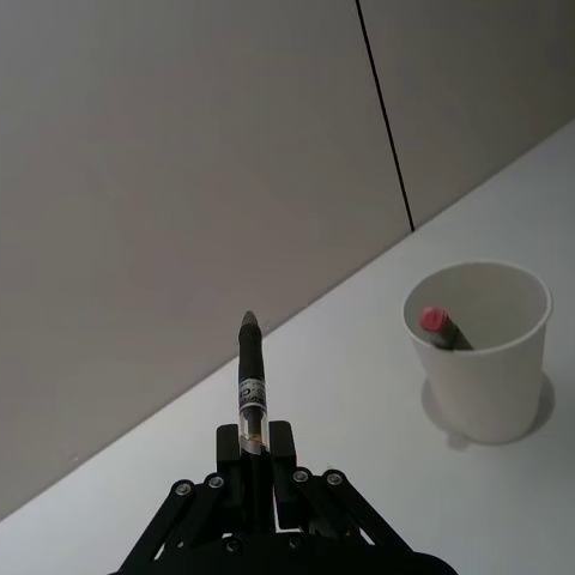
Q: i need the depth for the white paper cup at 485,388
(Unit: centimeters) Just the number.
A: 29.2
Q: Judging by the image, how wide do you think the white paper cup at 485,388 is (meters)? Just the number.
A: 0.079
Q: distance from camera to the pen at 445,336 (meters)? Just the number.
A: 0.293
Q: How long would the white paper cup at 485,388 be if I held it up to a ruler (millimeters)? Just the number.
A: 120
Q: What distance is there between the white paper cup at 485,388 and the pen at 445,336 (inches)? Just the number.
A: 1.6
